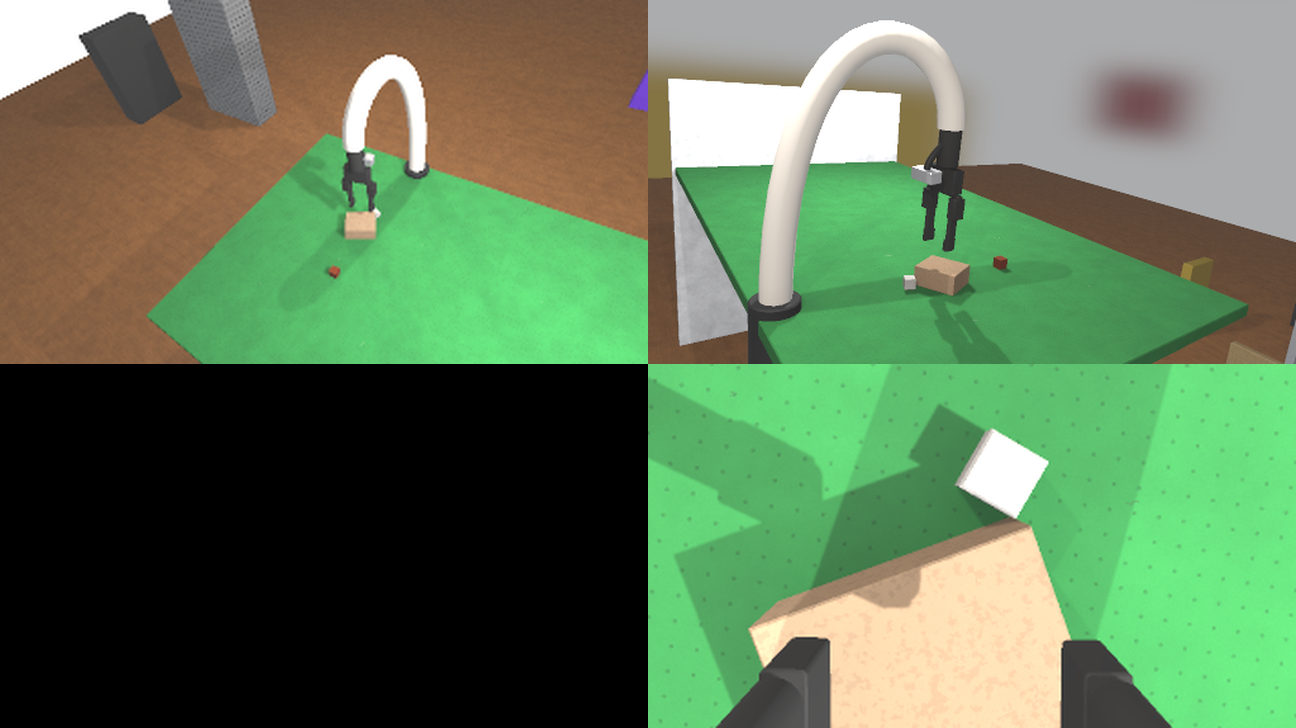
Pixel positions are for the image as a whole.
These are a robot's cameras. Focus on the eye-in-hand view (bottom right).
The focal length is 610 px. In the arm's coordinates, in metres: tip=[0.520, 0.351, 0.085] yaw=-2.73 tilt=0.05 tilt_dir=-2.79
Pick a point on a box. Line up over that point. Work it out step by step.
Box: at (932, 677)
Going straight down, the gripper lands at: (938, 636)
Offset right in the picture ~ -0.002 m
Offset up in the picture ~ -0.013 m
Picture right, in the arm's axes = (cos(yaw), sin(yaw)) = (cos(-2.73), sin(-2.73)) = (-0.916, -0.400)
Picture up, in the arm's axes = (-sin(yaw), cos(yaw)) = (0.400, -0.916)
Move = offset right * picture right + offset up * picture up = -0.002 * (-0.916, -0.400) + (-0.013) * (0.400, -0.916) = (-0.003, 0.013) m
New position = tip + move = (0.520, 0.351) + (-0.003, 0.013) = (0.517, 0.364) m
Distance to move = sqrt((-0.003)**2 + 0.013**2) = 0.013 m
Lined up before moving (within 0.02 m)? 0.013 < 0.02, so yes
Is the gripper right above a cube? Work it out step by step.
Cube: at (1001, 473)
Going straight down, the gripper lands at: (938, 636)
Offset right in the picture ~ 0.021 m
Offset up in the picture ~ 0.052 m
Picture right, in the arm's axes = (cos(yaw), sin(yaw)) = (cos(-2.73), sin(-2.73)) = (-0.916, -0.400)
Picture up, in the arm's axes = (-sin(yaw), cos(yaw)) = (0.400, -0.916)
Move = offset right * picture right + offset up * picture up = 0.021 * (-0.916, -0.400) + 0.052 * (0.400, -0.916) = (0.002, -0.056) m
New position = tip + move = (0.520, 0.351) + (0.002, -0.056) = (0.522, 0.295) m
Distance to move = sqrt(0.002**2 + (-0.056)**2) = 0.056 m
Lined up (within 0.02 m)? 0.056 >= 0.02, so no
